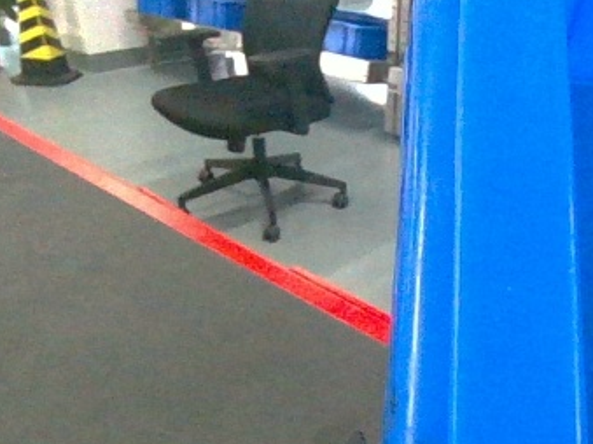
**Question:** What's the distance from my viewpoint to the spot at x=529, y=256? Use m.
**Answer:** 0.081 meters

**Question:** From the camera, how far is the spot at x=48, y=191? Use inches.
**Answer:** 35.6 inches

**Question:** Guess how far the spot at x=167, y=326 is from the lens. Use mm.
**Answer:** 612 millimeters

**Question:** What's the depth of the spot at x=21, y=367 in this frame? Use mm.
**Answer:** 567 millimeters

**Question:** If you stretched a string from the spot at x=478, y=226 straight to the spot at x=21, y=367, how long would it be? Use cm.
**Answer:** 54.7 centimeters

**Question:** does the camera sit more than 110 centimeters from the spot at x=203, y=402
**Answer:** no

